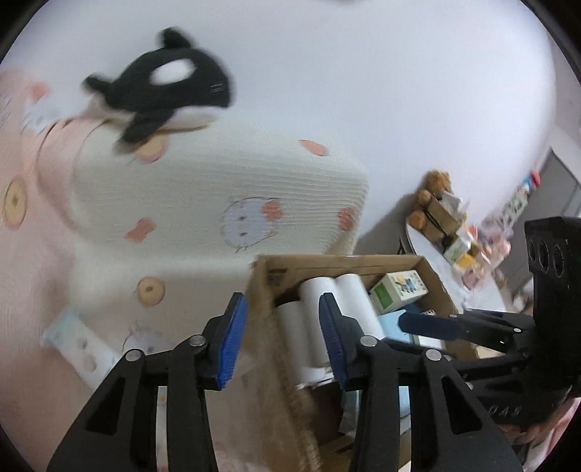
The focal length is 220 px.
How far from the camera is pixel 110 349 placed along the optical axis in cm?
23.4

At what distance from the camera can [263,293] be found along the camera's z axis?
198 mm

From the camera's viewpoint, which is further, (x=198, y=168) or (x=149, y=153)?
(x=198, y=168)

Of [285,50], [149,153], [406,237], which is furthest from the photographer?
[406,237]

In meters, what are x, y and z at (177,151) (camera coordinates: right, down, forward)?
(-0.145, -0.120, 0.251)

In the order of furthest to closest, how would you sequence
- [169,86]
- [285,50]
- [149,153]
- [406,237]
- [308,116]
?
[406,237]
[308,116]
[285,50]
[149,153]
[169,86]

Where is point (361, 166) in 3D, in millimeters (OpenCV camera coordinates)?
(143, -147, 397)

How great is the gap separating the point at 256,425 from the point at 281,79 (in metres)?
0.563

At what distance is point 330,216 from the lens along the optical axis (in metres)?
0.436

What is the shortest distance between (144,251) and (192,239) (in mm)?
96

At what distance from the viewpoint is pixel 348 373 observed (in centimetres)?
6.5

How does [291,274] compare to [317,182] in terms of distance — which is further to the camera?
[317,182]

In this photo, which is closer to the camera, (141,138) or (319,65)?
(141,138)

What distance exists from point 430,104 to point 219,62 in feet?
1.817

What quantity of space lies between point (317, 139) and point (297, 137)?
0.045 m

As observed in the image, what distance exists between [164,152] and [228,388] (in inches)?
13.43

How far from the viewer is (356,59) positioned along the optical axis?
0.318 metres

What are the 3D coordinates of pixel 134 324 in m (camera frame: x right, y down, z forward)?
(-0.245, 0.132, 0.281)

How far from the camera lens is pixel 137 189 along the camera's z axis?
9.98 inches

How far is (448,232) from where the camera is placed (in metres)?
0.634

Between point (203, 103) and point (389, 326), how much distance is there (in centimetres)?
37.0

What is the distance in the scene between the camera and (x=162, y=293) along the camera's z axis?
1.106ft

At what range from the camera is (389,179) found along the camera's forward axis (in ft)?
2.023
